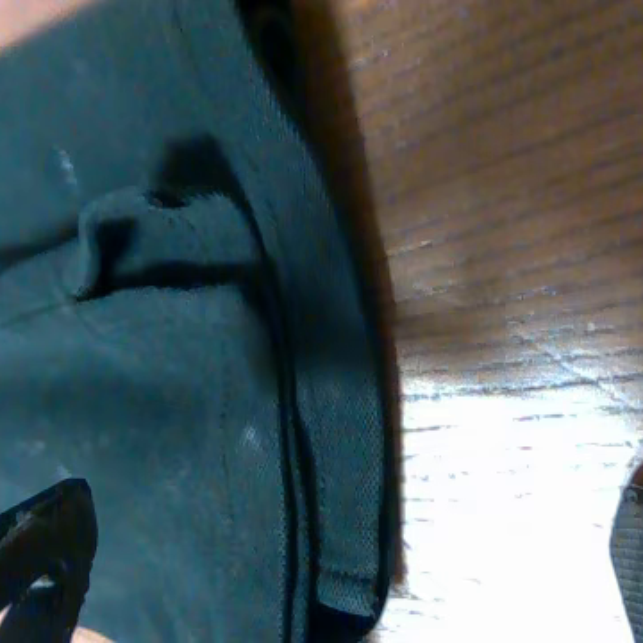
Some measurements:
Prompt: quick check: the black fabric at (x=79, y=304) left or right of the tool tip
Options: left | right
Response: left

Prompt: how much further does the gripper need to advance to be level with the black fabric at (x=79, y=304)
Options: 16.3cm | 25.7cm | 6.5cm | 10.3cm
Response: 6.5cm

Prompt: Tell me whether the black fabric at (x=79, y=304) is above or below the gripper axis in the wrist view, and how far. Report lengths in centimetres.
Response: Up: 1.2cm

